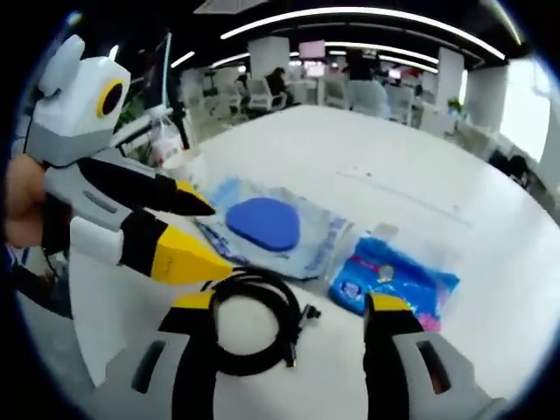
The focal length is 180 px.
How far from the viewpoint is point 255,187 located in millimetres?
295

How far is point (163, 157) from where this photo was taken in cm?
26.1

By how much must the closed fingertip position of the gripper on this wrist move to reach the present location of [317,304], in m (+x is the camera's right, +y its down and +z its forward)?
(0.017, 0.037, 0.041)

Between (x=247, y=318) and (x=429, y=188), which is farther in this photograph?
(x=429, y=188)

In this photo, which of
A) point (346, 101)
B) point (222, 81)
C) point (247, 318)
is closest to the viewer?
point (247, 318)

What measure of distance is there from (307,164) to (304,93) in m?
3.30

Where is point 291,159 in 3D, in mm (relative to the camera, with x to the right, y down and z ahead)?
(7, -116, 392)

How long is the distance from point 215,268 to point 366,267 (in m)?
0.15

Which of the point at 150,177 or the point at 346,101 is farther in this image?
the point at 346,101

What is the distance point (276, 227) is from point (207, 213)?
10.7 cm

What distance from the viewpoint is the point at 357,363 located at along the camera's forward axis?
0.12 m

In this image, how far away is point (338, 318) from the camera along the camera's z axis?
15.6 centimetres

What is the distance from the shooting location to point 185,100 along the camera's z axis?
3692mm

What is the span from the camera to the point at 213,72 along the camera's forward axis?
3.65 meters

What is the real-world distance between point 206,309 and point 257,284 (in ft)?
0.35

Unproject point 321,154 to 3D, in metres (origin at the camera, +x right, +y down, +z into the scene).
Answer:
(0.076, -0.136, 0.409)

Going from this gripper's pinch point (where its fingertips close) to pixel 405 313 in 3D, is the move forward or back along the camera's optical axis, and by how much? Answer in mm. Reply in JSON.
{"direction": "back", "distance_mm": 56}

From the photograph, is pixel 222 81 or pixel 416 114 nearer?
pixel 416 114

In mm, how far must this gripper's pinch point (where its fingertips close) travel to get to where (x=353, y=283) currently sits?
69

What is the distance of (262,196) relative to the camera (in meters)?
0.28

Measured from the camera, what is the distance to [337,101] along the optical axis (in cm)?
207.9

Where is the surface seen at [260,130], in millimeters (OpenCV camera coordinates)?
(-94, -273, 567)

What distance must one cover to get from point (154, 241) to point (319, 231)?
18.1 centimetres

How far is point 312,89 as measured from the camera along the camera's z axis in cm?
290.6

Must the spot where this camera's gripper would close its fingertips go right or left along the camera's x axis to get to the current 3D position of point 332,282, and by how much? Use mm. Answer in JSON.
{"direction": "right", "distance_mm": 31}

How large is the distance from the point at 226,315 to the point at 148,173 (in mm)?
151

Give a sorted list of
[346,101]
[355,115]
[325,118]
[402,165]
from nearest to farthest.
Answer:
[402,165] → [325,118] → [355,115] → [346,101]
